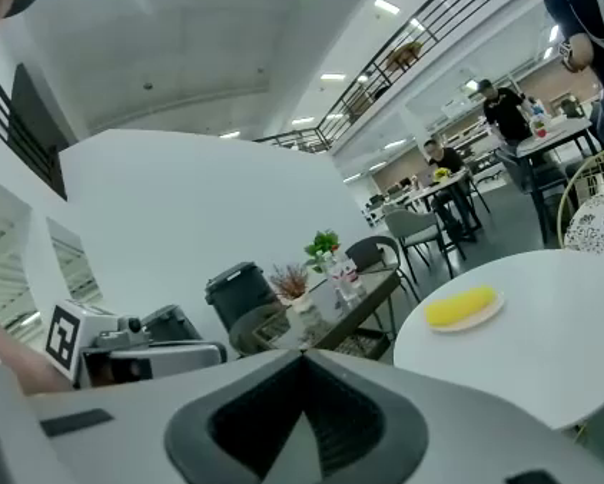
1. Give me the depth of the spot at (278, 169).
The spot at (278, 169) sits 10.4 feet from the camera.
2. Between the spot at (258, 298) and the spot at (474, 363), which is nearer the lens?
In this photo, of the spot at (474, 363) and the spot at (258, 298), the one closer to the camera is the spot at (474, 363).
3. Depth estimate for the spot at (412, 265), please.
The distance from the camera to the spot at (412, 265) comes out to 8.2 feet.
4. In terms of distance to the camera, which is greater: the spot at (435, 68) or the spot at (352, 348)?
Between the spot at (435, 68) and the spot at (352, 348), the object deeper in the scene is the spot at (435, 68).
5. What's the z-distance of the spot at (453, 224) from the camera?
In camera coordinates, the spot at (453, 224) has a depth of 7.8 feet.
